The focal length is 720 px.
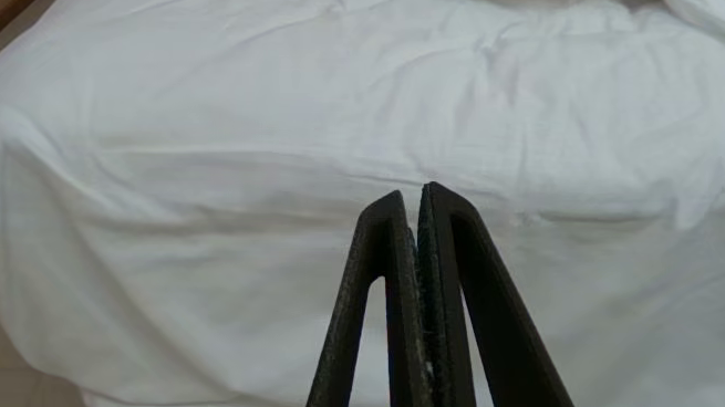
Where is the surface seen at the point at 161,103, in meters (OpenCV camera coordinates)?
(-0.137, -0.067, 0.491)

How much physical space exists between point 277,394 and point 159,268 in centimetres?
12.7

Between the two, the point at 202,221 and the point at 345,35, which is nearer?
the point at 202,221

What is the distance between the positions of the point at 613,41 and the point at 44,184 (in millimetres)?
433

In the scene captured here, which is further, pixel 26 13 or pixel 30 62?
pixel 26 13

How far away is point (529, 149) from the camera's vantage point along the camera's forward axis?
47.7 centimetres

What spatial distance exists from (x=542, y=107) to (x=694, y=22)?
0.207 meters

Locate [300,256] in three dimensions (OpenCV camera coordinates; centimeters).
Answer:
(-4.3, 3.7, 49.4)

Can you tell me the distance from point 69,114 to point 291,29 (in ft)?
0.586

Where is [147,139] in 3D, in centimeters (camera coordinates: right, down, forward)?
(-14.3, -4.2, 47.8)

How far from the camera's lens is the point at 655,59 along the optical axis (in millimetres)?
545

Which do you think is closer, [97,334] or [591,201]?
[591,201]

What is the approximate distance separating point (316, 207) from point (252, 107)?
0.263ft

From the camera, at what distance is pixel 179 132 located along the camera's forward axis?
48.0cm

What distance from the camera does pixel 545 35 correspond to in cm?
57.6

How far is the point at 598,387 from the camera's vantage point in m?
0.526

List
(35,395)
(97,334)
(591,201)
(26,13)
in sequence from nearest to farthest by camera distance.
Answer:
(591,201) < (97,334) < (35,395) < (26,13)

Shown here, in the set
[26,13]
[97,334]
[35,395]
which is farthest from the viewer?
[26,13]

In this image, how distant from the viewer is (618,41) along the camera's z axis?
56.9cm

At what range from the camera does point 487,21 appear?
0.595 m

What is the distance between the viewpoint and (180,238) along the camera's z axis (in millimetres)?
489

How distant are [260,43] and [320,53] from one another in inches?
1.83

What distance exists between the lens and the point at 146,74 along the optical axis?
0.510 meters
